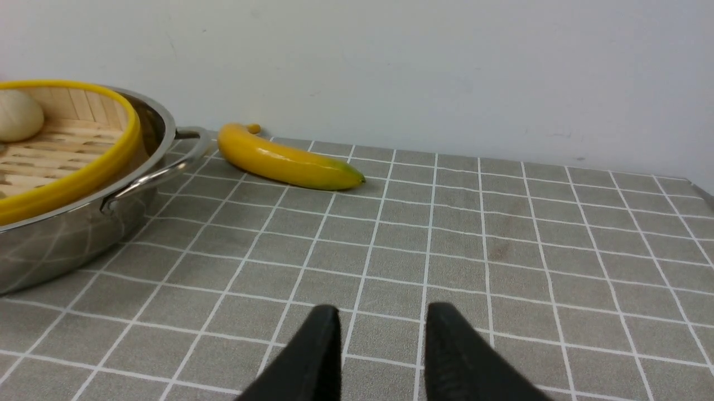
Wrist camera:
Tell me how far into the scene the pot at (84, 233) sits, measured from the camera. 35.0 centimetres
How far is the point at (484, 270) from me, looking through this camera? 38.6 centimetres
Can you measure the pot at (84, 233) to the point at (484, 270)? 28.8 centimetres
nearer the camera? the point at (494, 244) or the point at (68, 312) the point at (68, 312)
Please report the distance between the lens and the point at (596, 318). 34.6 centimetres
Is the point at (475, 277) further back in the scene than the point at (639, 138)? no
